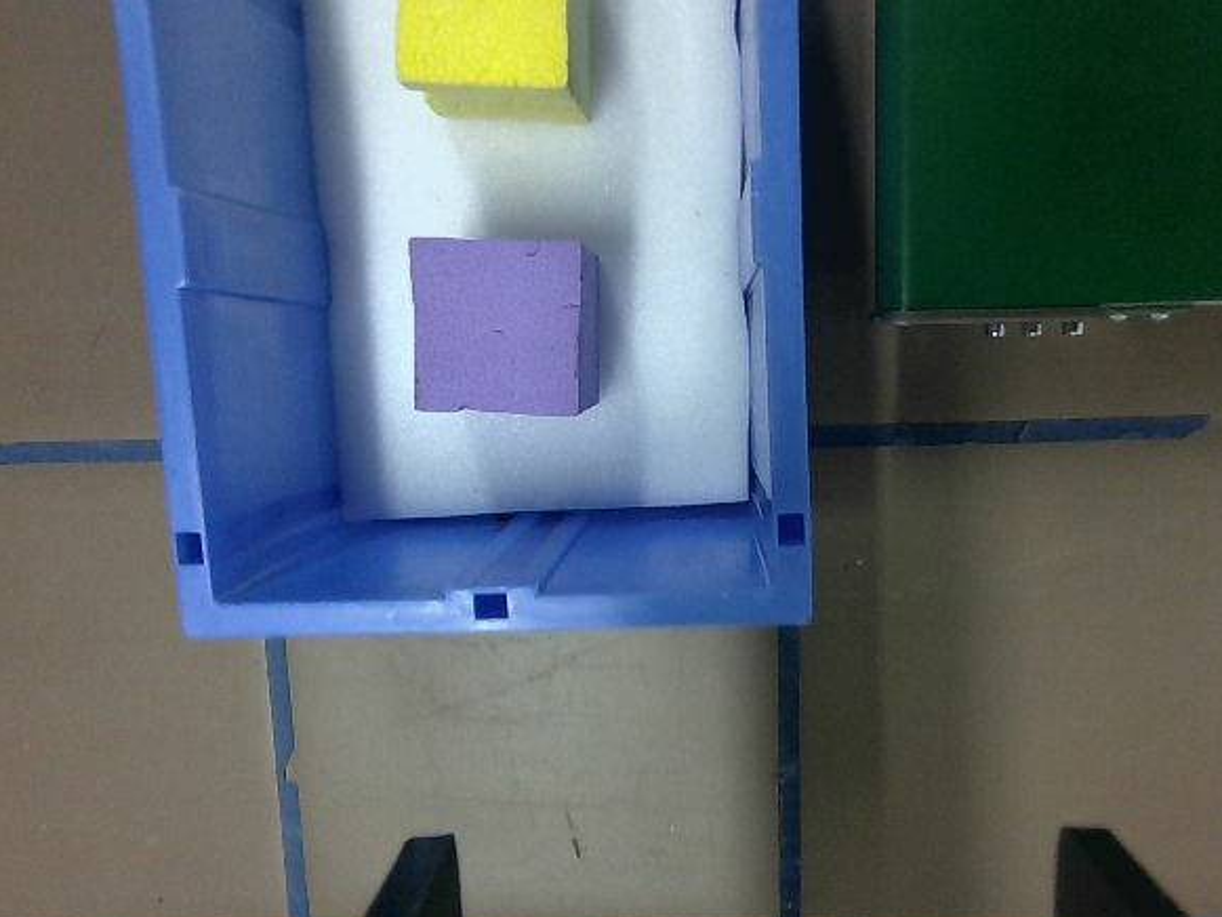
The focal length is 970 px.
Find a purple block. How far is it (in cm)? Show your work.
Location: (503, 322)
Edges: (503, 240), (503, 413)
Size in pixels = 413 - 240 = 173 px
Real size: about 5.3 cm
Distance from the camera = focal length * real size / size in pixels = 970 * 5.3 / 173 = 29.7 cm
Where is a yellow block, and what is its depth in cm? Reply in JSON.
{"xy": [484, 55], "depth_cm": 29.3}
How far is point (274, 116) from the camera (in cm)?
33.2
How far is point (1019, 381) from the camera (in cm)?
38.1
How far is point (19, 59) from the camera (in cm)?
38.1
